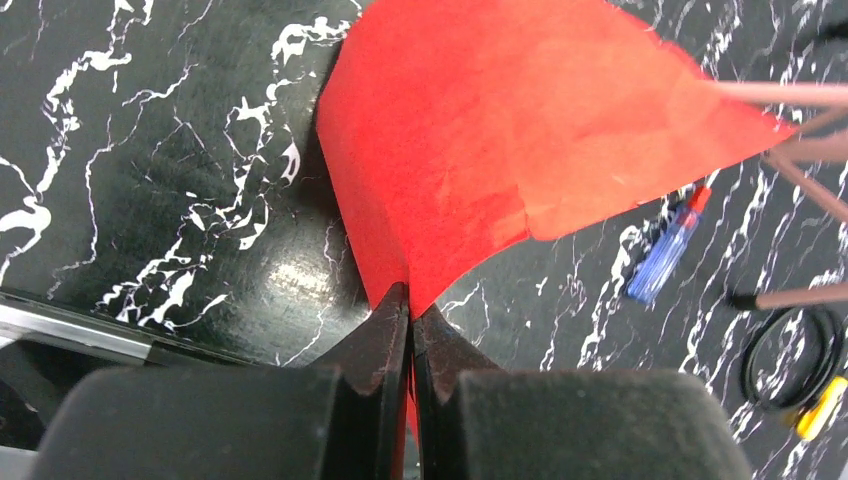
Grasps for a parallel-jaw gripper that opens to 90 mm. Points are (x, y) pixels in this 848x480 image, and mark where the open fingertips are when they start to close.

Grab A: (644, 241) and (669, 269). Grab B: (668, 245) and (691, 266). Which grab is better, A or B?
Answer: A

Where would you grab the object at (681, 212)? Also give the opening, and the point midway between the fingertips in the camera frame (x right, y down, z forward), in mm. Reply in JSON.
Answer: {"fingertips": [[662, 201], [702, 225]], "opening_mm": 60, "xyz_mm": [249, -28, 400]}

